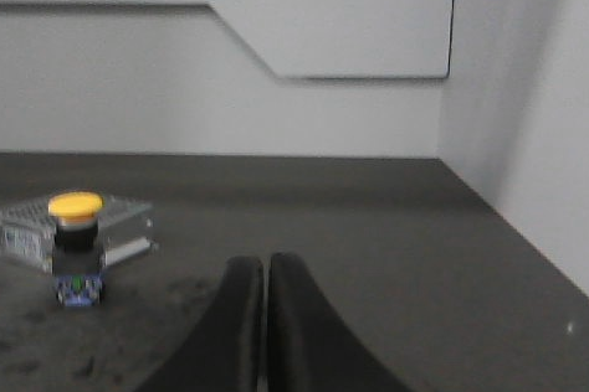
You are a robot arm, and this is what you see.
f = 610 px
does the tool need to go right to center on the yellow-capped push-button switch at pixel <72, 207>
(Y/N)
N
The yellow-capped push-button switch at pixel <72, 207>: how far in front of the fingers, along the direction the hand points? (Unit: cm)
29.7 cm
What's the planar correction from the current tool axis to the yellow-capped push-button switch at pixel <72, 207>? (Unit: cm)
13.4 cm to the left, then 12.9 cm down
